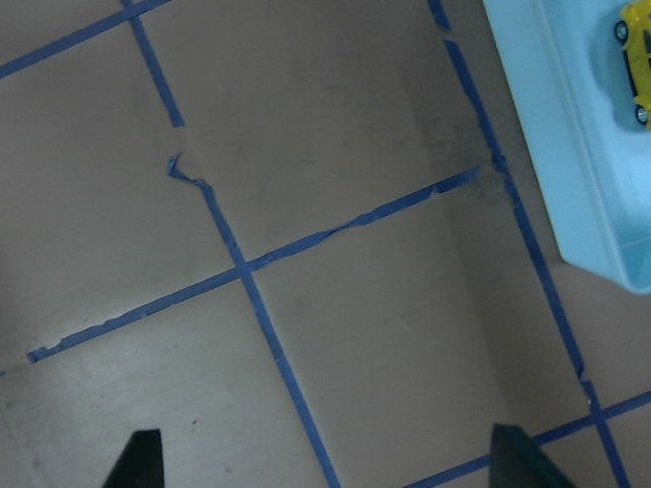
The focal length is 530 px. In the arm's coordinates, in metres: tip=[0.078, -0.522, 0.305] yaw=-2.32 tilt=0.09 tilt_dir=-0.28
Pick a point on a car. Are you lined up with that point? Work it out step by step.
Car: pixel (634, 24)
Spot straight below the gripper: (313, 307)
Gap right in the picture ≈ 0.256 m
Gap up in the picture ≈ 0.224 m
Picture right, in the arm's axes = (cos(yaw), sin(yaw)) = (cos(-2.32), sin(-2.32)) = (-0.681, -0.732)
Picture up, in the arm's axes = (-sin(yaw), cos(yaw)) = (0.732, -0.681)
Move = gap right × picture right + gap up × picture up = 0.256 × (-0.681, -0.732) + 0.224 × (0.732, -0.681) = (-0.010, -0.340) m
New position = tip + move = (0.078, -0.522) + (-0.010, -0.340) = (0.068, -0.862) m
Length of the move = √((-0.010)² + (-0.340)²) = 0.340 m
Lined up (within 0.02 m)? 0.340 ≥ 0.02, so no
